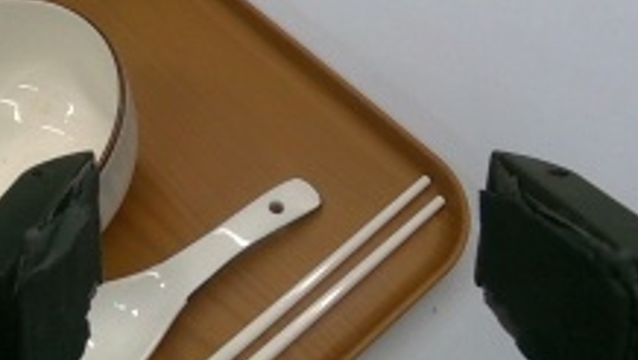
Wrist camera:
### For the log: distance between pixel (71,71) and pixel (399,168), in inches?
5.4 in

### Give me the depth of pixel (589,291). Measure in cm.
7.8 cm

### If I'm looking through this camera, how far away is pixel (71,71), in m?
0.237 m

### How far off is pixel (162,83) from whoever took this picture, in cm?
29.4 cm

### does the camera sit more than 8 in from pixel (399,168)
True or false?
true

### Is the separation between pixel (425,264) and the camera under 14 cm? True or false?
false

